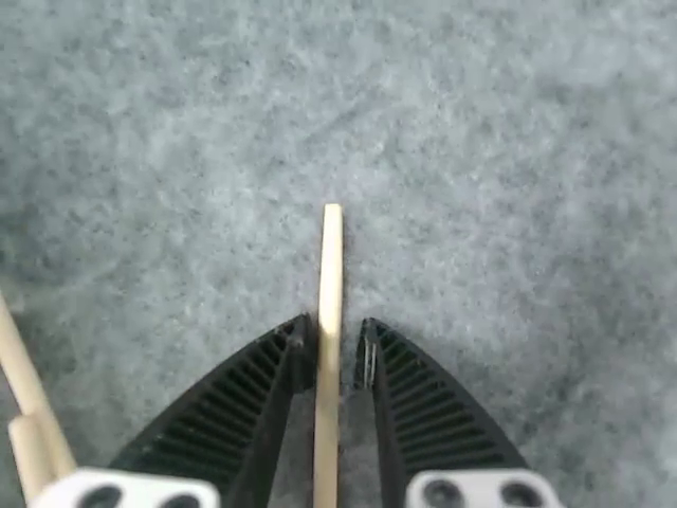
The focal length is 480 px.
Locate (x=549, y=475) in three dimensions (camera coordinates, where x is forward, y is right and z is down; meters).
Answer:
(0.121, 0.051, 0.056)

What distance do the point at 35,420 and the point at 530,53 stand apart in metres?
0.156

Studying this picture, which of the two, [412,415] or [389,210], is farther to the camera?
[389,210]

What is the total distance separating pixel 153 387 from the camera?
11.8 cm

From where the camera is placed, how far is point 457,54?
13.2cm

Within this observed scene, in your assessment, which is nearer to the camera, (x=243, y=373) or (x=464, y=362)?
(x=243, y=373)

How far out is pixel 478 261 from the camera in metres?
0.126

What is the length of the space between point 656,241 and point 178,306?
12.7 centimetres

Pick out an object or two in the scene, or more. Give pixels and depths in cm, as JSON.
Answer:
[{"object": "loose chopsticks", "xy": [31, 393], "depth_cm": 11.1}, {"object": "single chopstick", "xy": [330, 243], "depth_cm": 12.1}]

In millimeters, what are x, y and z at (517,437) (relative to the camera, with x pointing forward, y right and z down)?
(122, 43, 47)

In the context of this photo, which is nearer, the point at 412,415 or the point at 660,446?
the point at 412,415

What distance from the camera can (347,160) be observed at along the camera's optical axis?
127 millimetres

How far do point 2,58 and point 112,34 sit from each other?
1.14 inches

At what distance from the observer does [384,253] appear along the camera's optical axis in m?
0.125

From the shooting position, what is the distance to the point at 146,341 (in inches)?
4.69

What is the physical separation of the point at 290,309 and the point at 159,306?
3.3cm

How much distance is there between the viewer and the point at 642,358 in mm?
126

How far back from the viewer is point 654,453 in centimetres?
12.3
